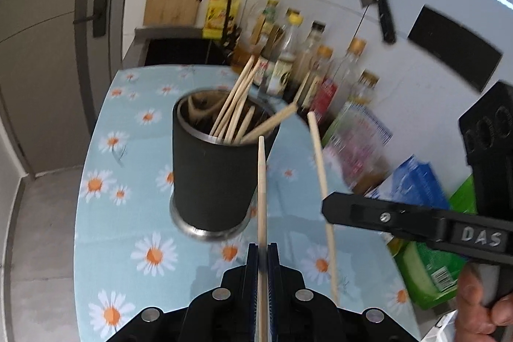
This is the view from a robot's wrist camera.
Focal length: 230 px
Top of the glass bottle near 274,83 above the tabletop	190mm.
